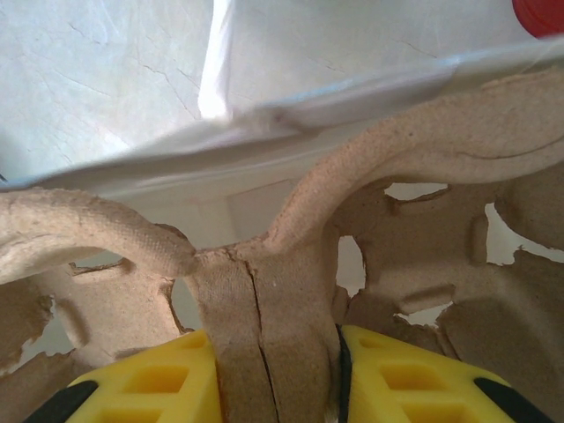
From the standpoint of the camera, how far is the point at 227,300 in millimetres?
73

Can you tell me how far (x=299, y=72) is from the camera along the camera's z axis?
0.316 metres

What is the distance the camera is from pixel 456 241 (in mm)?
103

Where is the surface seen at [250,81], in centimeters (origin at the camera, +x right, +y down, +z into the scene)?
(-2.6, -12.6, 33.1)

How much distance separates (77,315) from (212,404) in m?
0.066

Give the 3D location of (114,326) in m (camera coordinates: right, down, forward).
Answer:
(-0.051, 0.035, 0.107)

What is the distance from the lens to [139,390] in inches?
2.63

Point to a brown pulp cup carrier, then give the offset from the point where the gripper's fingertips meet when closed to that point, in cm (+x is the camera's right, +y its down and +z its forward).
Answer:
[265,300], offset (-0.4, -1.7, -2.0)

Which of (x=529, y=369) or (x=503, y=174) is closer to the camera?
(x=503, y=174)

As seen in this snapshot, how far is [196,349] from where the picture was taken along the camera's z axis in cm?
7.5

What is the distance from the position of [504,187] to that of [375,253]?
0.129 ft

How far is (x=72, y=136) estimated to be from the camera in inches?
15.89

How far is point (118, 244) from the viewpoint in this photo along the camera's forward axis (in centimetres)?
6.7

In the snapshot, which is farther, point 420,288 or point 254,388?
point 420,288

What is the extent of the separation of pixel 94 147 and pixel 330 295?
39.7 cm

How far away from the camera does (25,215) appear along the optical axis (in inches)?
2.78

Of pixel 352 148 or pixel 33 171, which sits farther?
pixel 33 171

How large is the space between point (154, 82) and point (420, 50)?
0.854 ft
